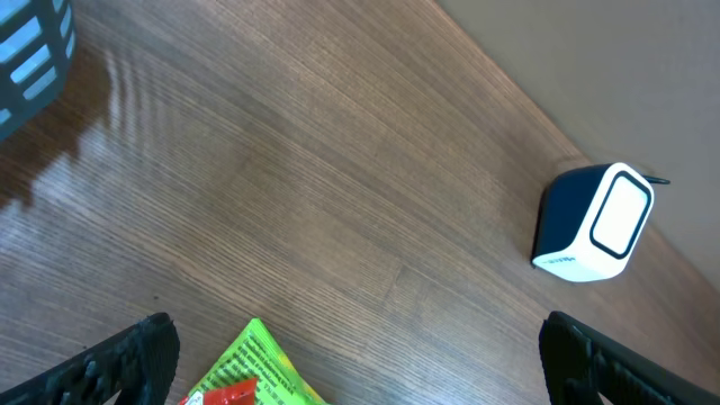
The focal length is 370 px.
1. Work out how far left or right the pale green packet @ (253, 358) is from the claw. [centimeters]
Left: 6.8 cm
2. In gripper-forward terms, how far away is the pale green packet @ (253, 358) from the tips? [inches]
3.7 in
